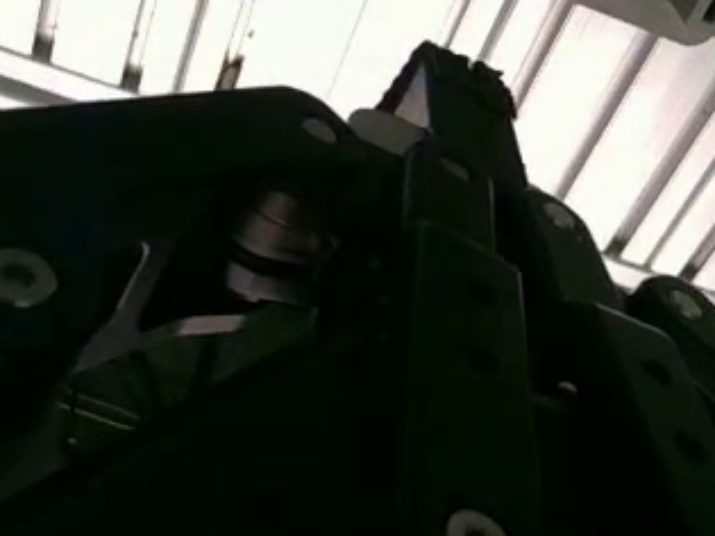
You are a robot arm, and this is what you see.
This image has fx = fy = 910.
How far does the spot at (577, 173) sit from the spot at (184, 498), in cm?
36.6 centimetres
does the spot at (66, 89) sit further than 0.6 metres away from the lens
no
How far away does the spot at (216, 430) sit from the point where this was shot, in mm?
75 millimetres
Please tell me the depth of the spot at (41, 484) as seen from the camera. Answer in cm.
6.6 centimetres
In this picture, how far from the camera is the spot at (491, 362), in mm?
85 millimetres
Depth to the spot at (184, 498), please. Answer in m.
0.069 metres
